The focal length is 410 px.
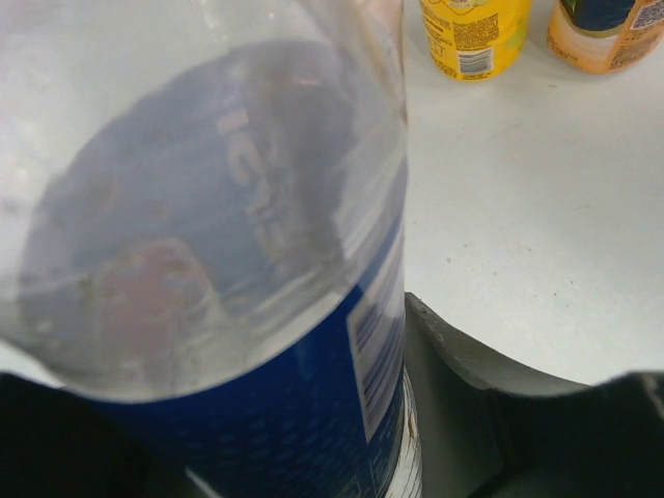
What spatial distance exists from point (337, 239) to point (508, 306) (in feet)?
0.429

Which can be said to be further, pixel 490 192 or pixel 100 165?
pixel 490 192

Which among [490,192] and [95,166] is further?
[490,192]

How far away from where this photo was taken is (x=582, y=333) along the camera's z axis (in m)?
0.267

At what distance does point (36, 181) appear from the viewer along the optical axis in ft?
0.772

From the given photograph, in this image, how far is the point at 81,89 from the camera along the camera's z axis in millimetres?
250

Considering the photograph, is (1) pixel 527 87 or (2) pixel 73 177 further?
(1) pixel 527 87

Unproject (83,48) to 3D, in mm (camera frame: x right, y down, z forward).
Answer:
(-157, -127, 250)

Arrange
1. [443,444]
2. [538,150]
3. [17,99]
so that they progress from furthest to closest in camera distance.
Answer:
[538,150]
[17,99]
[443,444]

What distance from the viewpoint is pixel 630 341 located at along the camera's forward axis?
0.257 metres

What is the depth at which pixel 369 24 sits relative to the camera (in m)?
0.318

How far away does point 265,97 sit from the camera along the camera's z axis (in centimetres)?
28.9

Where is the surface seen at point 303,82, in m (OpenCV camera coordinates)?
(-0.024, -0.125, 0.297)

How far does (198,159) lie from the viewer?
10.70 inches

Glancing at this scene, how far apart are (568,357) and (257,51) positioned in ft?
0.986

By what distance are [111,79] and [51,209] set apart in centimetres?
9.1

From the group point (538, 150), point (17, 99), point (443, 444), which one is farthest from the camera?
point (538, 150)

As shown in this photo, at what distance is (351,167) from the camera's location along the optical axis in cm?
31.4

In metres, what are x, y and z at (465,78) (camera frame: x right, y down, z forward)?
(0.096, -0.128, 0.298)

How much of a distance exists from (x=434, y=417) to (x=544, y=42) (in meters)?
0.296

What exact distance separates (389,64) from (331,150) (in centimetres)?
9.1

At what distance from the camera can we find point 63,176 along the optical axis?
241mm
